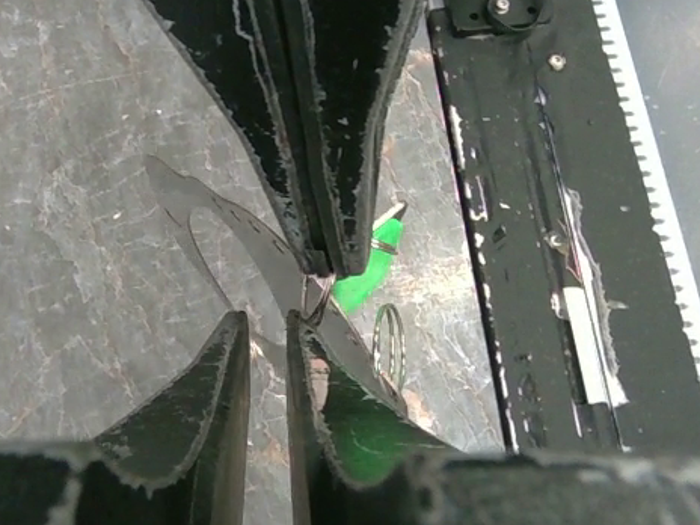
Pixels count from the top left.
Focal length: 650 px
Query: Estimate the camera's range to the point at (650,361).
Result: Around 408 mm.
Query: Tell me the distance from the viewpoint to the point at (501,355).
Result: Around 406 mm.
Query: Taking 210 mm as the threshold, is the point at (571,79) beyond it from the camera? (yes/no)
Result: Yes.
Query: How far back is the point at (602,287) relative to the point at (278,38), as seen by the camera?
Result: Around 343 mm.
